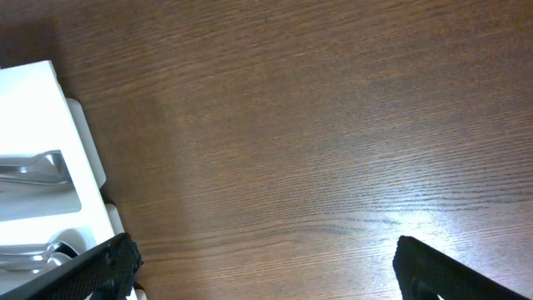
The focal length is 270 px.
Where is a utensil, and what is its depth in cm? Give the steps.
Pixel: (39, 169)
Edge pixels: (32, 156), (35, 183)
Span in pixels = √((35 − 32)² + (183 − 156)²) = 27 px
True span ≈ 2.7 cm
Distance = focal length × true span ÷ span in pixels = 270 × 2.7 ÷ 27 = 27.0 cm
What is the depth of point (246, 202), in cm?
25.8
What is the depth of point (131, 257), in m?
0.091
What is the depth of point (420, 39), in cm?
21.0
